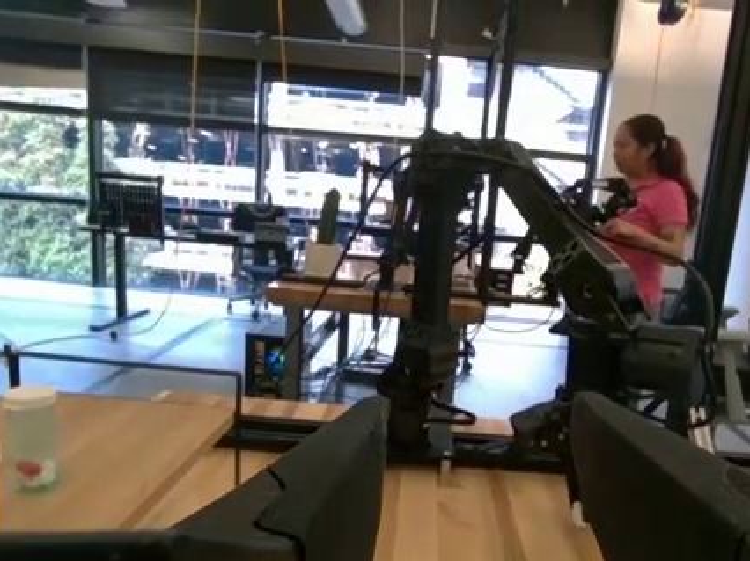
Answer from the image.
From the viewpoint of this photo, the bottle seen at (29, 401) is thirty-three centimetres away.
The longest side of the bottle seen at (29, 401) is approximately six centimetres.
